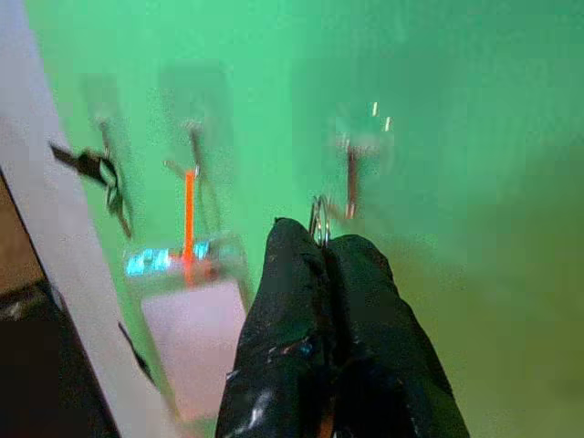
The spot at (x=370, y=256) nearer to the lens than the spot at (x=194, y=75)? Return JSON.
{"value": true}

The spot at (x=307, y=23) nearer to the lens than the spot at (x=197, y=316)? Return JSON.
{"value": true}

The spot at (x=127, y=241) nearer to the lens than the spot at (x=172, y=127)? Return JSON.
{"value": false}

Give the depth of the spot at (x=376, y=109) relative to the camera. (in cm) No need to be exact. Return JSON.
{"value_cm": 10}

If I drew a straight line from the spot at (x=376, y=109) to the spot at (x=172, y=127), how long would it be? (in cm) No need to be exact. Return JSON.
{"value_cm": 11}

